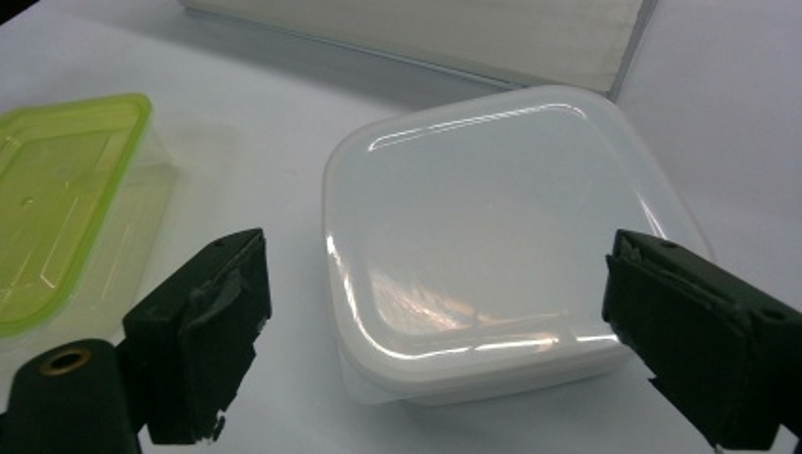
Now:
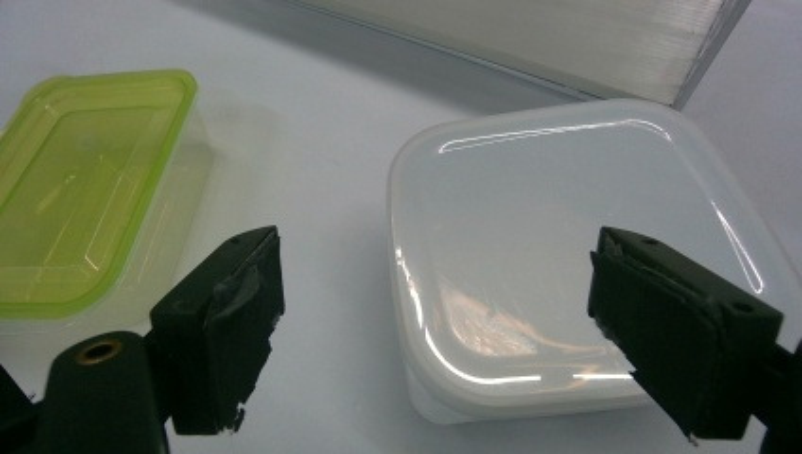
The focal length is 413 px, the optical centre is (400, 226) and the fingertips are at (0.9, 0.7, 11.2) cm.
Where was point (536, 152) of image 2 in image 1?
[463, 142]
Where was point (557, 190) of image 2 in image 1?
[482, 175]
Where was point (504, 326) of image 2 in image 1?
[429, 305]
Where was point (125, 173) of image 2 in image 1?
[82, 194]
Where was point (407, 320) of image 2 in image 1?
[337, 308]
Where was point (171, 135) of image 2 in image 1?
[125, 154]
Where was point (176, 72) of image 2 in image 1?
[132, 96]
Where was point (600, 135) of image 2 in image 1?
[523, 121]
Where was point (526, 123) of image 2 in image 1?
[453, 115]
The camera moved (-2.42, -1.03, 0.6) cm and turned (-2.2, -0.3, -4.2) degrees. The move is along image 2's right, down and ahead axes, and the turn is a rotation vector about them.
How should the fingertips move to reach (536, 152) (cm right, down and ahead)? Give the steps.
Match in image 1: (463, 142)
Lens distortion: small
With the camera's turn undone = (463, 142) rotated by (2.2, 0.3, 4.2) degrees = (472, 130)
Shift in x = 472 - 536 = -64 px
Pixels from centre = 472 - 400 = 72 px
Depth = (focal length * move right - pixels from centre * move ahead) / shift = (413 * (-2.42) - 72 * 0.6) / (-64) = (-999.46 - 43.2) / (-64) = -1042.66 / (-64) = 16.3 cm
Right of the camera = (x - centre x) * depth / focal length = (536 - 400) * 16.3 / 413 = 5.4 cm
Down from the camera = (y - centre y) * depth / focal length = (152 - 226) * 16.3 / 413 = -2.9 cm
Offset = (right, down, depth) - fingertips = (5.4, -2.9, 16.3) - (0.9, 0.7, 11.2) = (4.5, -3.6, 5.1) cm
Between the fingers? no
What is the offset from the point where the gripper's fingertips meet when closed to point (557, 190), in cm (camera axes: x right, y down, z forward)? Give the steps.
Match in image 1: (482, 175)
Lens distortion: small
With the camera's turn undone = (482, 175) rotated by (2.2, 0.3, 4.2) degrees = (489, 165)
Shift in x = 489 - 557 = -68 px
Pixels from centre = 489 - 400 = 89 px
Depth = (focal length * move right - pixels from centre * move ahead) / shift = (413 * (-2.42) - 89 * 0.6) / (-68) = (-999.46 - 53.4) / (-68) = -1052.86 / (-68) = 15.5 cm
Right of the camera = (x - centre x) * depth / focal length = (557 - 400) * 15.5 / 413 = 5.9 cm
Down from the camera = (y - centre y) * depth / focal length = (190 - 226) * 15.5 / 413 = -1.4 cm
Offset = (right, down, depth) - fingertips = (5.9, -1.4, 15.5) - (0.9, 0.7, 11.2) = (5.0, -2.1, 4.3) cm
Between the fingers? no
